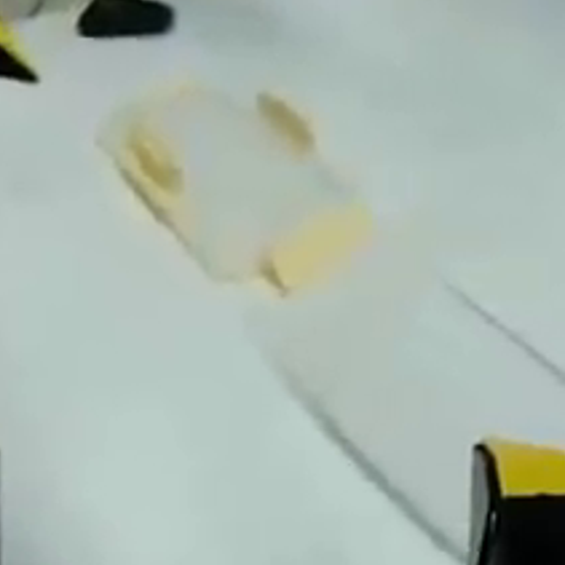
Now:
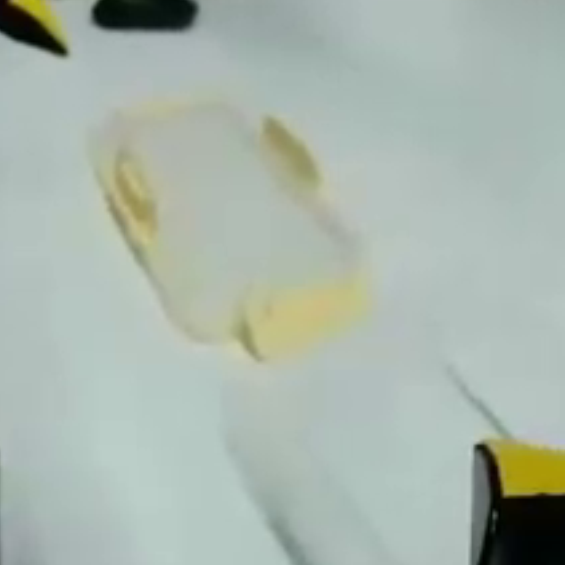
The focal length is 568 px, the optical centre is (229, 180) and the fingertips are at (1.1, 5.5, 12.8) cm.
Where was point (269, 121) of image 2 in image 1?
[264, 99]
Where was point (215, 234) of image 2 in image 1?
[230, 195]
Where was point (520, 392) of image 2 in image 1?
[520, 303]
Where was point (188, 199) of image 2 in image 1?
[205, 165]
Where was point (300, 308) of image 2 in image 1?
[313, 248]
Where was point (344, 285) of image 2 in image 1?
[350, 227]
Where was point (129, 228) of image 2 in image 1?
[151, 196]
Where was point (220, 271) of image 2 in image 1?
[240, 224]
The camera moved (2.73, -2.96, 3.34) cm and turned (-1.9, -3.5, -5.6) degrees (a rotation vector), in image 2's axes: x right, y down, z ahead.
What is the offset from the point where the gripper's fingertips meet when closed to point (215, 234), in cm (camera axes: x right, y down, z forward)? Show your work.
In image 1: (230, 195)
Lens distortion: small
Without the rotation = (230, 195) rotated by (1.9, 3.5, 5.6) degrees = (264, 178)
Parallax in y = 178 - 234 = -56 px
Pixels from centre = 178 - 180 = -2 px
Depth = (focal length × move down - pixels from centre × move ahead) / parallax = (568 × (-2.96) - (-2) × 3.34) / (-56) = (-1681.28 - (-6.68)) / (-56) = -1674.6 / (-56) = 29.9 cm
Right of the camera = (x - centre x) × depth / focal length = (215 - 229) × 29.9 / 568 = -0.7 cm
Down from the camera = (y - centre y) × depth / focal length = (234 - 180) × 29.9 / 568 = 2.8 cm
From the fingertips = (right, down, depth) - fingertips = (-0.7, 2.8, 29.9) - (1.1, 5.5, 12.8) = (-1.8, -2.7, 17.1) cm
If I closed now, would that point be between the fingertips? no
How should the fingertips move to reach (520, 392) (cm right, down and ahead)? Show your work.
In image 1: (520, 303)
Lens distortion: too large to triangulate
Depth ≈ 23.4 cm
Right of the camera ≈ 14.0 cm
Down from the camera ≈ 10.2 cm
From the fingertips = (right, down, depth) - fingertips = (14.0, 10.2, 23.4) - (1.1, 5.5, 12.8) = (12.9, 4.7, 10.6) cm
If I closed now, would that point be between the fingertips? no
